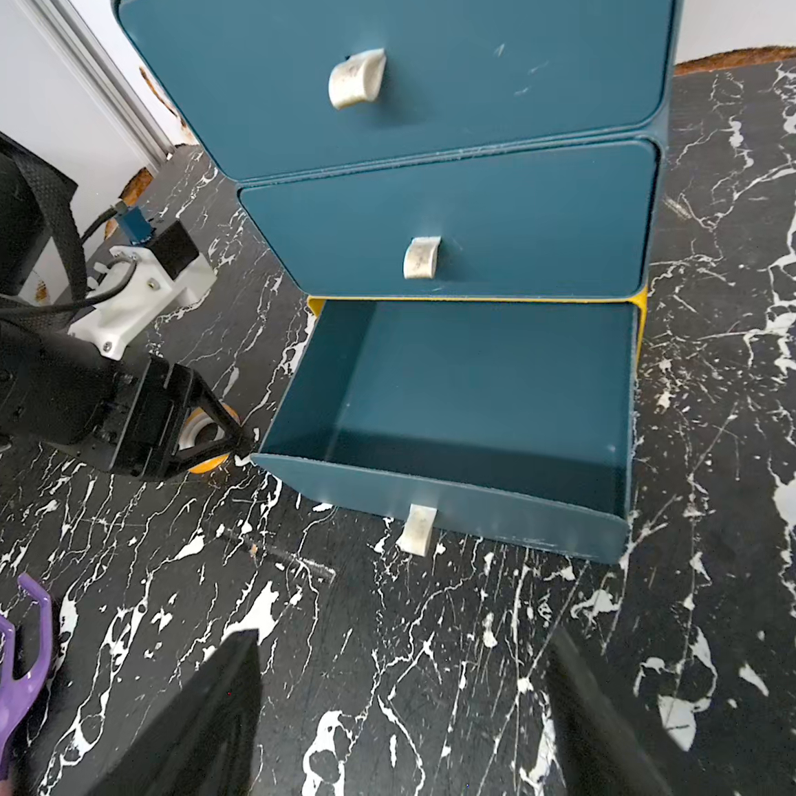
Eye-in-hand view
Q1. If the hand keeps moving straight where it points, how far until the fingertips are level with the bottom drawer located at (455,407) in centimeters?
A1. Looks like 19.8 centimeters.

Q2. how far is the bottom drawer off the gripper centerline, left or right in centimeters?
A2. 2.9 centimeters to the right, approximately.

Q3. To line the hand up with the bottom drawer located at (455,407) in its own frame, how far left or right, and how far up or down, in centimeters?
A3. It's 2.9 centimeters to the right and 5.4 centimeters down.

